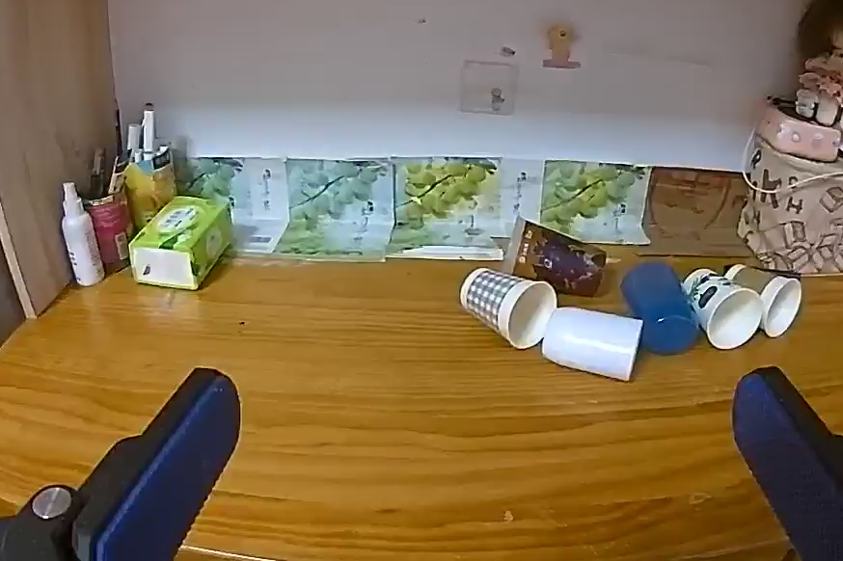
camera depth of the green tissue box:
26 inches.
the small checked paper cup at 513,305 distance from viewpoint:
22 inches.
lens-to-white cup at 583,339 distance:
21 inches.
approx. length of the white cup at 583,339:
4 inches.
